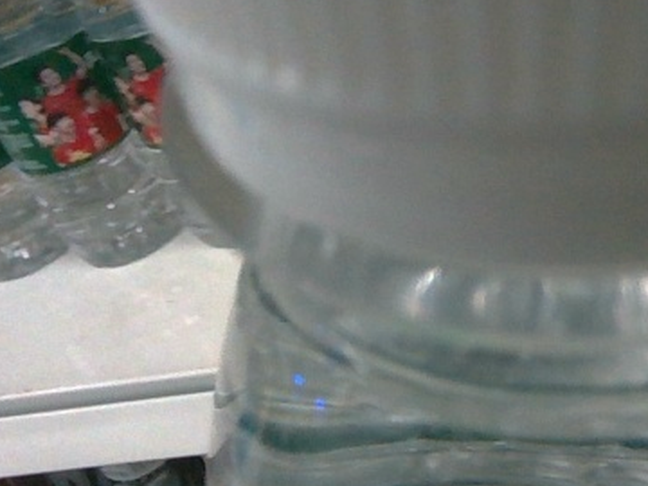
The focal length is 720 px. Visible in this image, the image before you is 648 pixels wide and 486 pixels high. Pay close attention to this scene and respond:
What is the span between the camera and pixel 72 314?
37.7 cm

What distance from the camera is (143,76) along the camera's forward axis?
0.318 m

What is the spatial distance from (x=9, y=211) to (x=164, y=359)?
0.132 meters

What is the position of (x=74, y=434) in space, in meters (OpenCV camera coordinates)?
(-0.104, 0.081, 0.330)

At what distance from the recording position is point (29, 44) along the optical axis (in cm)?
32.4

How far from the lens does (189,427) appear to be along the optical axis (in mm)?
315

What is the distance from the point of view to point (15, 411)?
336mm

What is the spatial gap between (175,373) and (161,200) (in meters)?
0.107

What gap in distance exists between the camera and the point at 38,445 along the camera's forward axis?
13.22 inches

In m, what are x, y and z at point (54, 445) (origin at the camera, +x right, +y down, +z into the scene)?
(-0.113, 0.086, 0.334)

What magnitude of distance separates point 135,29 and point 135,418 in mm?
162

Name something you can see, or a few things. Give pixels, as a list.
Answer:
- water bottle [566,465]

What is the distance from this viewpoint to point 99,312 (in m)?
0.372

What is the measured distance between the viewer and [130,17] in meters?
0.306

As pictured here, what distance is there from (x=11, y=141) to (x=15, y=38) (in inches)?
2.00
